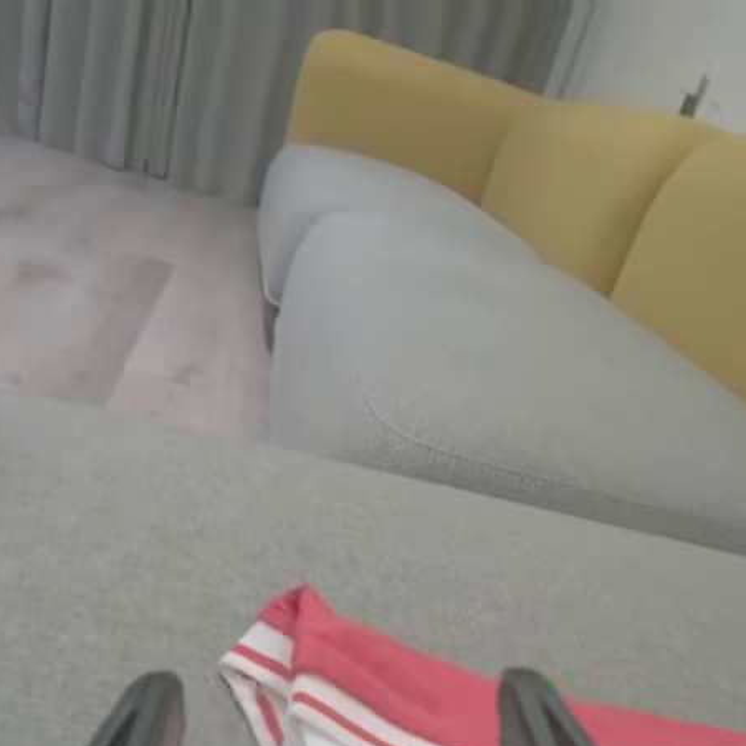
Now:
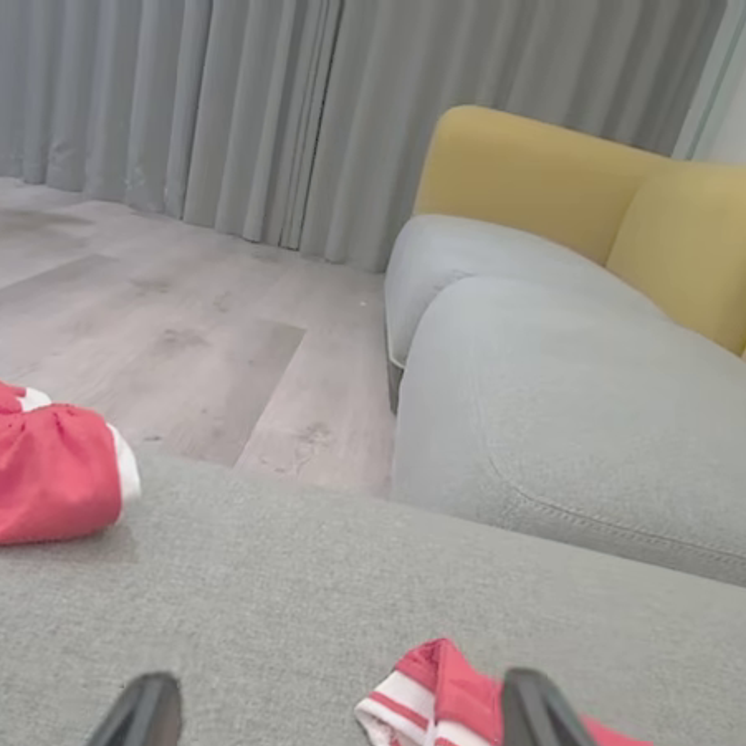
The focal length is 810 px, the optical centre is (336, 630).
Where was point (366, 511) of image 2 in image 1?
[232, 453]
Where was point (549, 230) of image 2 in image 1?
[424, 166]
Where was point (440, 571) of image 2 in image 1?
[310, 514]
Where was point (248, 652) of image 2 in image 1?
[101, 606]
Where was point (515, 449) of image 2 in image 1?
[389, 388]
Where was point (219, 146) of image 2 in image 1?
[76, 63]
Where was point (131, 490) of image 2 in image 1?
out of view
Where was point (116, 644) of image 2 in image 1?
out of view
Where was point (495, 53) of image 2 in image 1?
out of view
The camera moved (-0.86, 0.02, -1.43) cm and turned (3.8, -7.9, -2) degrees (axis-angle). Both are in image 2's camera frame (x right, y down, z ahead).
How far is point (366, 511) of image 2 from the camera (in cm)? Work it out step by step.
Same point in image 1: (232, 453)
Lens distortion: small
Corrected for the turn = (232, 453) rotated by (-3.8, 7.9, 2) degrees = (350, 508)
Parallax in x = 350 - 366 = -16 px
Pixels from centre = 350 - 336 = 14 px
Depth = (focal length * move right - pixels from centre * move ahead) / parallax = (810 * (-0.86) - 14 * (-1.43)) / (-16) = (-696.6 - (-20.02)) / (-16) = -676.58 / (-16) = 42.3 cm
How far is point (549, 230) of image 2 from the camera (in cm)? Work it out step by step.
Same point in image 1: (424, 166)
Lens distortion: small
Corrected for the turn = (424, 166) rotated by (-3.8, 7.9, 2) degrees = (550, 229)
Parallax in x = 550 - 549 = 1 px, too small to triangulate
Estimated depth ~ 260.1 cm
